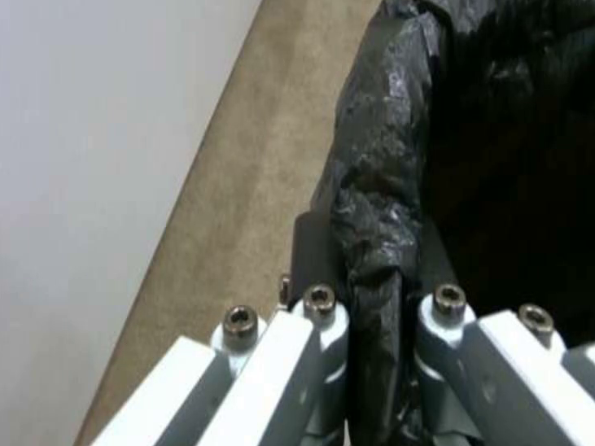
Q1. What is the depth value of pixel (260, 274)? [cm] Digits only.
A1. 65.3

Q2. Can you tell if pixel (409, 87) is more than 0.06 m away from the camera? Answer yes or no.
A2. yes

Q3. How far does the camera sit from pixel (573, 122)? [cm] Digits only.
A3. 16.9

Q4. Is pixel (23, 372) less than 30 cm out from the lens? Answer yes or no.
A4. no

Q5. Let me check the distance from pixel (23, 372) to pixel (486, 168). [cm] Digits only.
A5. 46.9

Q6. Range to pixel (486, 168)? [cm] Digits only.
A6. 17.9

